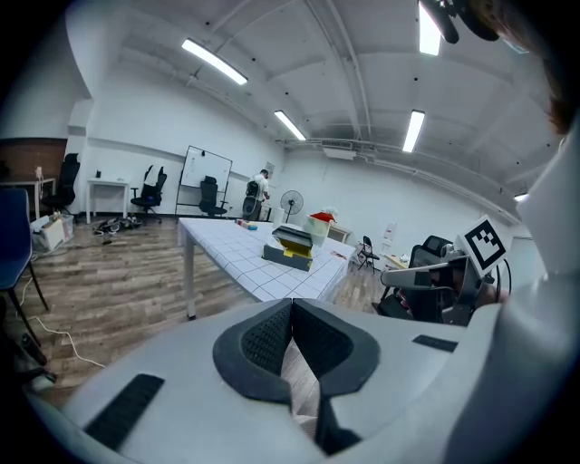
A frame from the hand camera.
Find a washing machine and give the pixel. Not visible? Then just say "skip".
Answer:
skip
